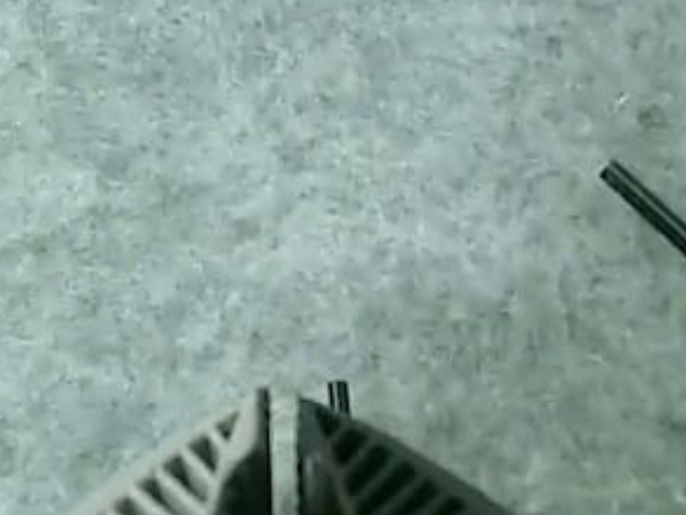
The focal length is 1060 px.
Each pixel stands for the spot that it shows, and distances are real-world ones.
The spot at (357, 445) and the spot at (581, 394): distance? Roughly 2.7 in in a straight line.
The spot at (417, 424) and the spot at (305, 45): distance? Roughly 2.9 in in a straight line.
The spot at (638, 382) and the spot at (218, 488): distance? Roughly 3.8 in in a straight line.
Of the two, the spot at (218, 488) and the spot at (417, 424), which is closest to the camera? That would be the spot at (218, 488).
